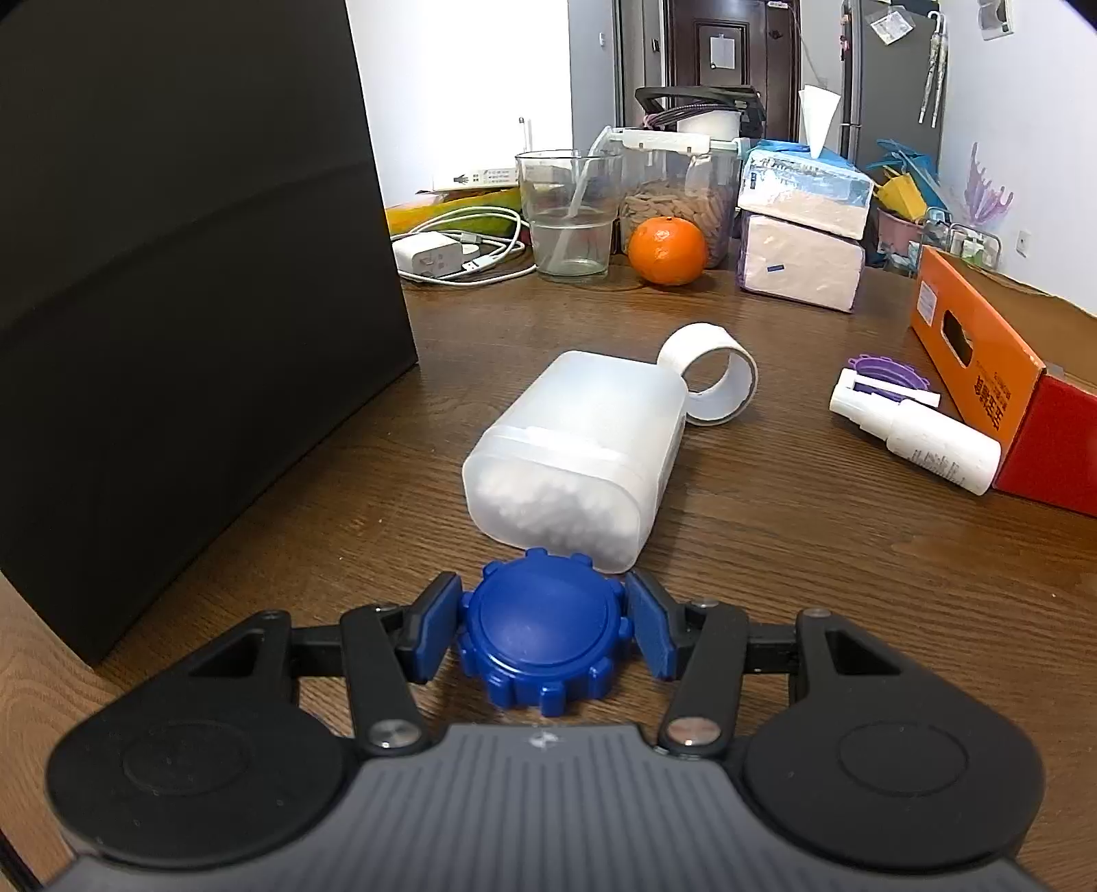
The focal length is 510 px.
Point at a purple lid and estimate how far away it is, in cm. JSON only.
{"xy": [874, 366], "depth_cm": 25.1}
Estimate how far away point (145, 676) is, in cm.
14.0
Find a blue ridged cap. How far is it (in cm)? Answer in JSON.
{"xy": [546, 627], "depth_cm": 13.2}
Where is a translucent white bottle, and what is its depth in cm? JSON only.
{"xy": [927, 438], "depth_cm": 19.7}
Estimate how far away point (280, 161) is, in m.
0.180
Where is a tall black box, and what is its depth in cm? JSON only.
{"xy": [203, 302], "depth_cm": 16.9}
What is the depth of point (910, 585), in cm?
15.9
